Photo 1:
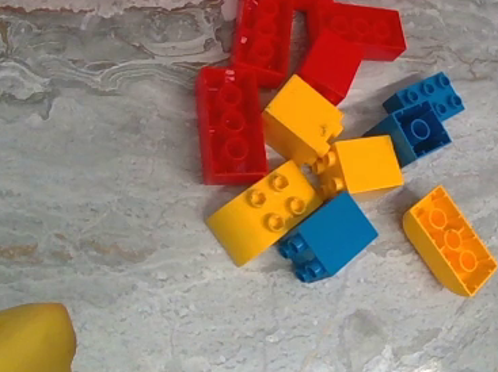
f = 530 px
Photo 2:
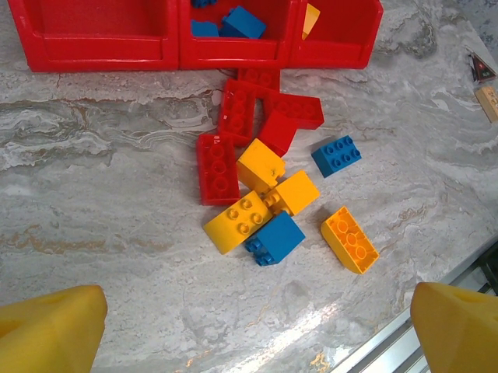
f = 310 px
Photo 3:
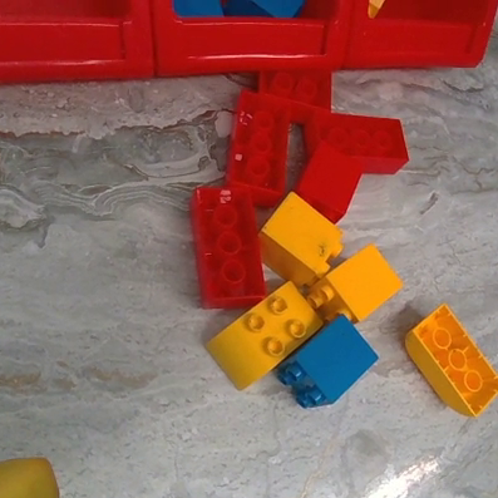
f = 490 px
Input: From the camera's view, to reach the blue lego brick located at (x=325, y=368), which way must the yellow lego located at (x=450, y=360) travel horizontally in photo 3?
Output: Left.
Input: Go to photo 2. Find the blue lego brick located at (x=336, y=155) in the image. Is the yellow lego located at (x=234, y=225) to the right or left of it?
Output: Left.
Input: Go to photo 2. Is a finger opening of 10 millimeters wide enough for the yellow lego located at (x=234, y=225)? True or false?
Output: False.
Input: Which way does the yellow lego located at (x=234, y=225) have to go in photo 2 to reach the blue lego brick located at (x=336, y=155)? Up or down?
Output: Up.
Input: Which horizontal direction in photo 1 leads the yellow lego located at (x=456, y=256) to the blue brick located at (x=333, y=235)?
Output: Left.
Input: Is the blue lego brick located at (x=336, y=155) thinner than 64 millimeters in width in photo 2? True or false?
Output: True.
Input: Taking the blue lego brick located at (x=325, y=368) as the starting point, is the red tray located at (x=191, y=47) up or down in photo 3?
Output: Up.
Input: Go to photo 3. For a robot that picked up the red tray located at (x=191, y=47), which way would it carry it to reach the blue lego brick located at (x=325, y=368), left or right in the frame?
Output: Right.
